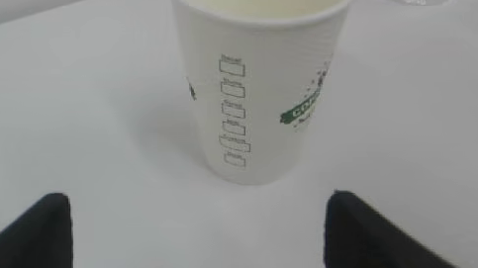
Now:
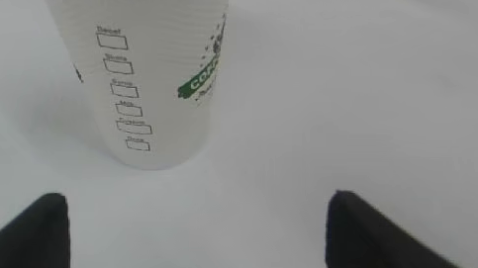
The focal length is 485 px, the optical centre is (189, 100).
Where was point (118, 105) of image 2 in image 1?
[224, 123]
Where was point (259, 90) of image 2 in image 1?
[351, 124]
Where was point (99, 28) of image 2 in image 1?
[223, 56]
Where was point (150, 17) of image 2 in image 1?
[269, 51]
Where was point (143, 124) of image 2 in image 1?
[243, 142]
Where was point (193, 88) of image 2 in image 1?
[294, 116]
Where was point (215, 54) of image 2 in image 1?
[318, 88]
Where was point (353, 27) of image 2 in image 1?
[452, 73]
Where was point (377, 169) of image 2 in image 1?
[464, 216]
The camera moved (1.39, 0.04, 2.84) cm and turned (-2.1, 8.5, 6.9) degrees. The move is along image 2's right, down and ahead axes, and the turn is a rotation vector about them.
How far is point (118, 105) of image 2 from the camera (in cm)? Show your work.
Same point in image 1: (224, 123)
Lens distortion: small
With the camera's turn undone = (224, 123) rotated by (2.1, -8.5, -6.9) degrees = (154, 105)
Disparity in x = 154 - 118 = 36 px
Pixels from centre = 154 - 189 = -35 px
Depth = (focal length * move right - pixels from centre * move ahead) / disparity = (485 * 1.39 - (-35) * 2.84) / 36 = (674.15 - (-99.4)) / 36 = 773.55 / 36 = 21.5 cm
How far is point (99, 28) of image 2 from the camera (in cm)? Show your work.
Same point in image 1: (223, 56)
Lens distortion: small
With the camera's turn undone = (223, 56) rotated by (2.1, -8.5, -6.9) degrees = (144, 38)
Disparity in x = 144 - 99 = 45 px
Pixels from centre = 144 - 189 = -45 px
Depth = (focal length * move right - pixels from centre * move ahead) / disparity = (485 * 1.39 - (-45) * 2.84) / 45 = (674.15 - (-127.8)) / 45 = 801.95 / 45 = 17.8 cm
